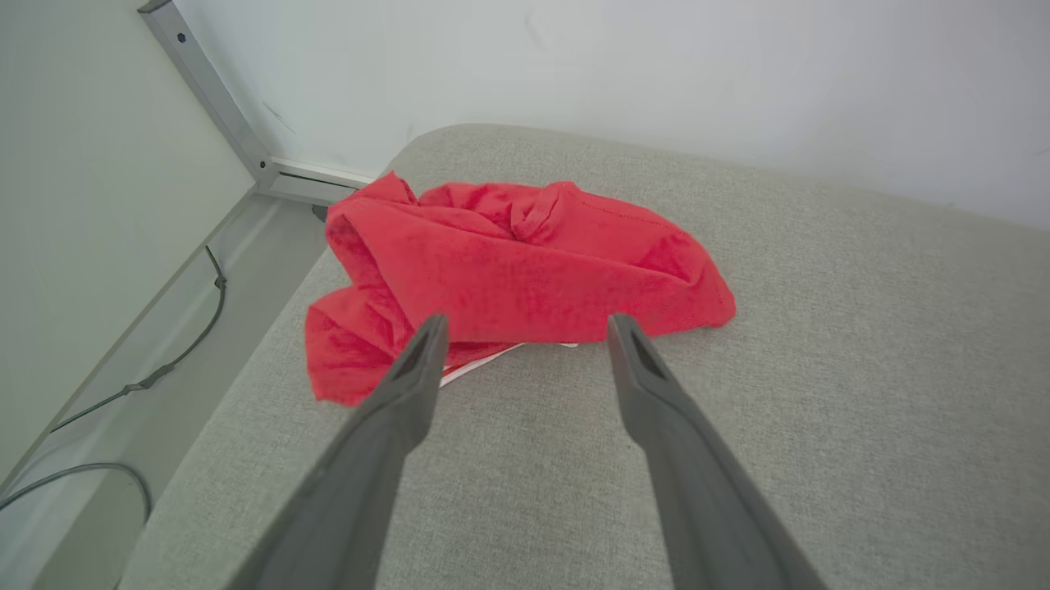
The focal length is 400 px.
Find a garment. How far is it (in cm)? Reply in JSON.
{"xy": [518, 262], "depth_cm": 19.4}
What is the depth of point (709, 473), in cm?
6.2
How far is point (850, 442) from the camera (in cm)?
19.7
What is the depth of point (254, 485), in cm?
20.8
